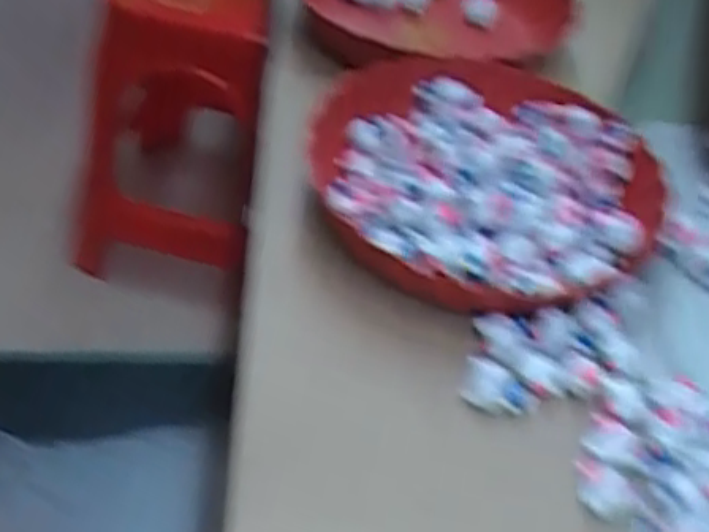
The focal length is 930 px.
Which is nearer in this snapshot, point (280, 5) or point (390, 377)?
point (390, 377)

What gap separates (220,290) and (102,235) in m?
0.30

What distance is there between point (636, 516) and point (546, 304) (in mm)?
129

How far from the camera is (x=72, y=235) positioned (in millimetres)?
1537

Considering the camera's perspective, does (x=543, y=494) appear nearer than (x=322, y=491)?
Yes

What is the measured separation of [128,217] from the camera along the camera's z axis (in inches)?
53.82

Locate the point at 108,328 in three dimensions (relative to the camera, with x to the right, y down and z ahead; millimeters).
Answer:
(-392, 100, 1478)

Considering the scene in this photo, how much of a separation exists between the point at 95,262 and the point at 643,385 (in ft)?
3.66

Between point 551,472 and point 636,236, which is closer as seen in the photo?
point 551,472

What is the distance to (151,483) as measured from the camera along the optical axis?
124.0 centimetres

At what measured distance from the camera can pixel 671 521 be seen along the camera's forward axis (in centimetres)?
47.0

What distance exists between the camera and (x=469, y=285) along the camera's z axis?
0.53 meters

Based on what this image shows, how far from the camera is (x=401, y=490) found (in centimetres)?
57.4

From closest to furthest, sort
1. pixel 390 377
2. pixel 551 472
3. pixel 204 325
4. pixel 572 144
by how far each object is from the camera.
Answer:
pixel 551 472, pixel 390 377, pixel 572 144, pixel 204 325

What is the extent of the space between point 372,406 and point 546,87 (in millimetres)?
265

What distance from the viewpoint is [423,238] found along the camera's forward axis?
1.809ft

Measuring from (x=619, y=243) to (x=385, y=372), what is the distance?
17.1cm

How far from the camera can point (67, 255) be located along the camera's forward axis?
1.55 meters

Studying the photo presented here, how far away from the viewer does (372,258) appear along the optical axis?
55.9 cm

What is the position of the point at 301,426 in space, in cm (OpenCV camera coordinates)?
(-3.5, 10.7, 62.3)

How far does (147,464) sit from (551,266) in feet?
2.73

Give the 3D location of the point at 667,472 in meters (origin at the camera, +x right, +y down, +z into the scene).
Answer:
(0.167, 0.110, 0.503)

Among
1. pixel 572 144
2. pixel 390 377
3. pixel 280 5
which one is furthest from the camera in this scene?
pixel 280 5
